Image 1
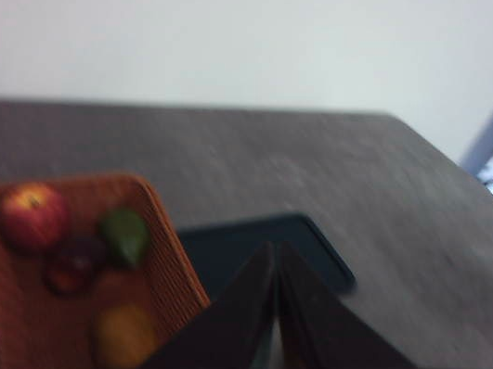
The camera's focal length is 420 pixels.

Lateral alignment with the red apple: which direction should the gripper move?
left
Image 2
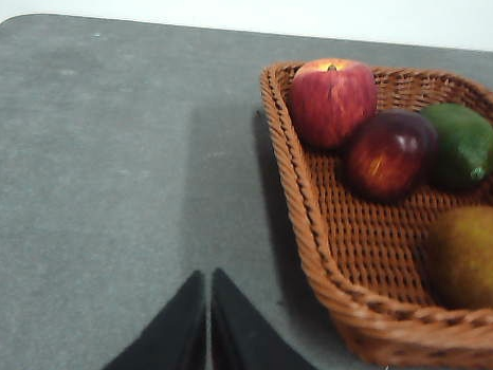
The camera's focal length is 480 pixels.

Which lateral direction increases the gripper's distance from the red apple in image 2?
left
